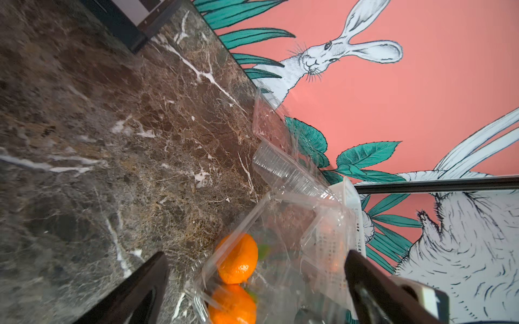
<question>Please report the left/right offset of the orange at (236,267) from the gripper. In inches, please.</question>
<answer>left 0.9</answer>
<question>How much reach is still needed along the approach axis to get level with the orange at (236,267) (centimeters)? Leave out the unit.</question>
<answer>8.7</answer>
